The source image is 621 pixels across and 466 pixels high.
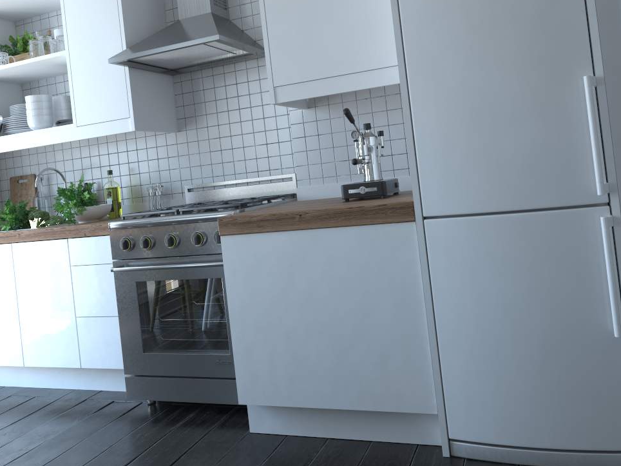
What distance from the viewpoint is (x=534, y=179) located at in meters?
1.77

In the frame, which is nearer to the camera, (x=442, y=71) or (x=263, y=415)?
(x=442, y=71)

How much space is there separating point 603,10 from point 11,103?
11.2 ft

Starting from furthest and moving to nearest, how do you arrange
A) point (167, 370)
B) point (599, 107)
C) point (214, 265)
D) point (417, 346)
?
point (167, 370)
point (214, 265)
point (417, 346)
point (599, 107)

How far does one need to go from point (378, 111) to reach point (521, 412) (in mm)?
1419

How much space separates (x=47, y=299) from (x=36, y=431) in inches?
27.1

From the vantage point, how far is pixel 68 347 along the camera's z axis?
3076 mm

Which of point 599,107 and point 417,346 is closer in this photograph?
point 599,107

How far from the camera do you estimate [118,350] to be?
2.95 m

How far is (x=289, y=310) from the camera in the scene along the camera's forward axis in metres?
2.19

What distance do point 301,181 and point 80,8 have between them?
59.6 inches

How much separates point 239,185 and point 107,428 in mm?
1327

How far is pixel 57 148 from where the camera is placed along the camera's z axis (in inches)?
142

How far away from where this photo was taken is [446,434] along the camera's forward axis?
202cm

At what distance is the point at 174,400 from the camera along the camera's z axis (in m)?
2.67

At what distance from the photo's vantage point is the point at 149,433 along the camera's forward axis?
2.52 m

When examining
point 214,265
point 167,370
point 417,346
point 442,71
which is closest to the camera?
point 442,71

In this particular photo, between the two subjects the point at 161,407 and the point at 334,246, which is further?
the point at 161,407

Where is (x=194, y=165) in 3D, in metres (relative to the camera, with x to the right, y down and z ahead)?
(-0.66, -0.39, 3.23)

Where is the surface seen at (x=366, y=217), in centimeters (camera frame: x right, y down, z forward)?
(20, -6, 202)

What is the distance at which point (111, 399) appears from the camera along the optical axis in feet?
9.70

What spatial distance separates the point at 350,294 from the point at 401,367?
0.99ft

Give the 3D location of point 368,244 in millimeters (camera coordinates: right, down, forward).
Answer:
(205, 40, 2034)
